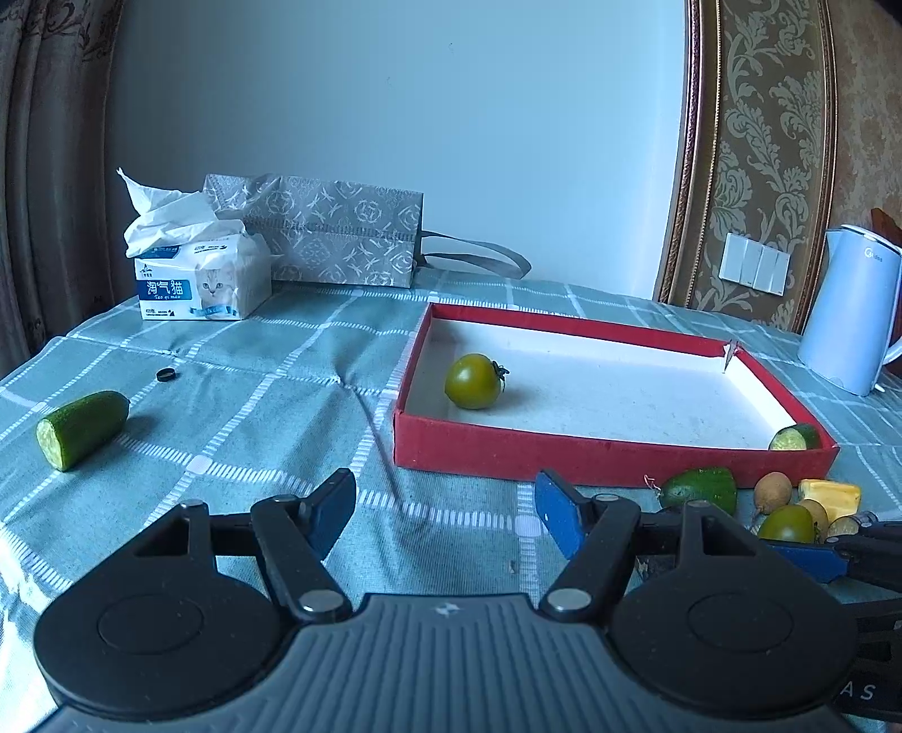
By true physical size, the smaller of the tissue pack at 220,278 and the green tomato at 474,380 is the green tomato.
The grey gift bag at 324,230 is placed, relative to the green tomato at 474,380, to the left in this shot.
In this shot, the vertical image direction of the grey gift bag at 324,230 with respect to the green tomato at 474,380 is up.
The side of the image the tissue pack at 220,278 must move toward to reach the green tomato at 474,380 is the right.
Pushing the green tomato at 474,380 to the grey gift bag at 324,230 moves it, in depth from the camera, farther
